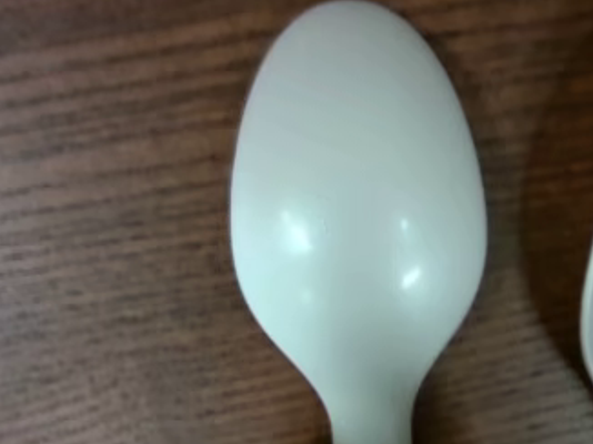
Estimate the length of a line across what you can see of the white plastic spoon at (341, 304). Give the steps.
True span ≈ 3.0 cm
Edges: (248, 304), (470, 304)
Apparent span = 470 − 248 = 222 px
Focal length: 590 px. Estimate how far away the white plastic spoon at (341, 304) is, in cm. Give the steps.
Distance from the camera = focal length × true span ÷ apparent span = 590 × 3.0 ÷ 222 = 8.0 cm
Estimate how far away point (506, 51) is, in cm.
8.1
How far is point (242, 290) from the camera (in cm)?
8.0
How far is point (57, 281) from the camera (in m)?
0.09
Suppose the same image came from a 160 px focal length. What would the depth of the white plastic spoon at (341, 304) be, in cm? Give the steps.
Distance from the camera = focal length × true span ÷ apparent span = 160 × 3.0 ÷ 222 = 2.2 cm
